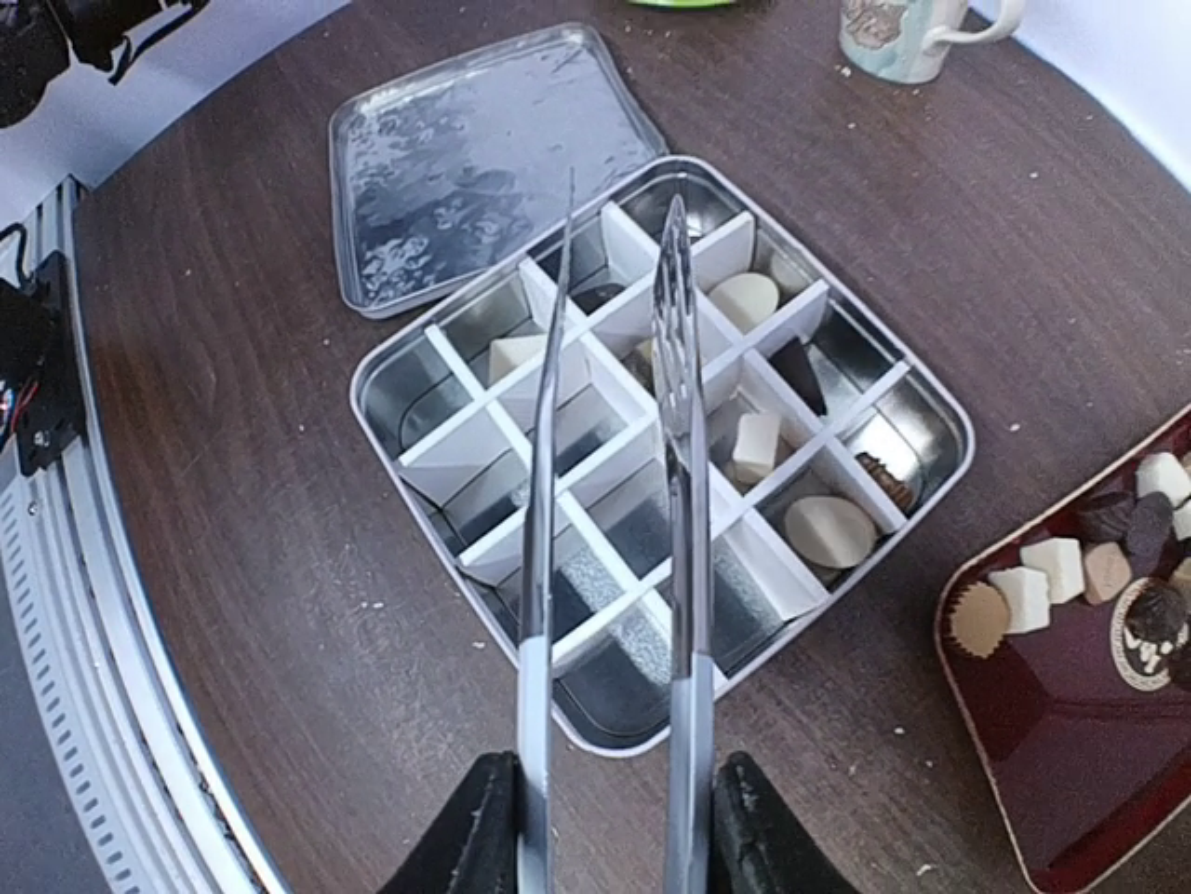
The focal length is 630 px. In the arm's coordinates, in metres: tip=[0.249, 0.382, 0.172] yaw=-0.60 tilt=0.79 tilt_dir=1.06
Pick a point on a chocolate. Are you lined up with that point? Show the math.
Chocolate: pixel (827, 529)
Spot straight below the gripper: (650, 717)
Gap right in the picture ≈ 0.072 m
Gap up in the picture ≈ 0.069 m
Picture right, in the arm's axes = (cos(yaw), sin(yaw)) = (cos(-0.60), sin(-0.60)) = (0.825, -0.565)
Picture up, in the arm's axes = (-sin(yaw), cos(yaw)) = (0.565, 0.825)
Move = gap right × picture right + gap up × picture up = 0.072 × (0.825, -0.565) + 0.069 × (0.565, 0.825) = (0.098, 0.016) m
Goal = tip + move = (0.249, 0.382) + (0.098, 0.016) = (0.347, 0.398) m
Distance to move = √(0.098² + 0.016²) = 0.099 m
Lined up (within 0.02 m)? 0.099 ≥ 0.02, so no
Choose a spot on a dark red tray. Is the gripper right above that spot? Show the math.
Dark red tray: pixel (1043, 744)
Spot straight below the gripper: (650, 717)
Gap right in the picture ≈ 0.177 m
Gap up in the picture ≈ -0.034 m
Picture right, in the arm's axes = (cos(yaw), sin(yaw)) = (cos(-0.60), sin(-0.60)) = (0.825, -0.565)
Picture up, in the arm's axes = (-sin(yaw), cos(yaw)) = (0.565, 0.825)
Move = gap right × picture right + gap up × picture up = 0.177 × (0.825, -0.565) + (-0.034) × (0.565, 0.825) = (0.127, -0.128) m
Goal = tip + move = (0.249, 0.382) + (0.127, -0.128) = (0.376, 0.254) m
Distance to move = √(0.127² + (-0.128)²) = 0.180 m
Lined up (within 0.02 m)? 0.180 ≥ 0.02, so no
